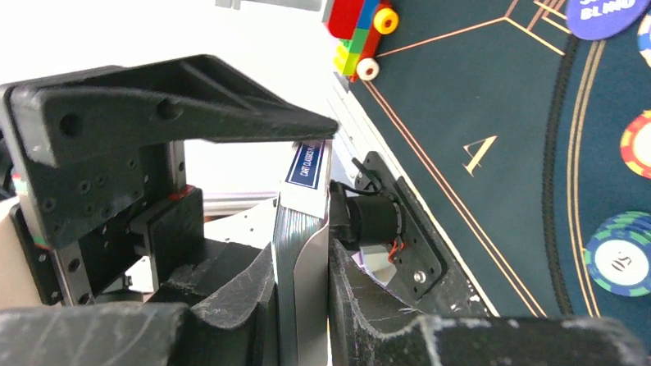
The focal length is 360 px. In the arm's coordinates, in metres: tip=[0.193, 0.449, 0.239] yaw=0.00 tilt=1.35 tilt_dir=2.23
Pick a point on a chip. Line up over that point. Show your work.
Chip: at (618, 248)
Spot straight below the gripper: (609, 251)
Offset right in the image ≈ 0.005 m
Offset up in the image ≈ 0.002 m
Image right, in the arm's axes = (cos(yaw), sin(yaw)) = (cos(0.00), sin(0.00)) = (1.000, 0.000)
Image up, in the arm's axes = (-sin(yaw), cos(yaw)) = (0.000, 1.000)
Move = offset right × image right + offset up × image up = 0.005 × (1.000, 0.000) + 0.002 × (0.000, 1.000) = (0.005, 0.002) m
New position = tip + move = (0.193, 0.449) + (0.005, 0.002) = (0.198, 0.451) m
Length of the move = √(0.005² + 0.002²) = 0.005 m
Already lined up (within 0.02 m)? 0.005 < 0.02, so yes
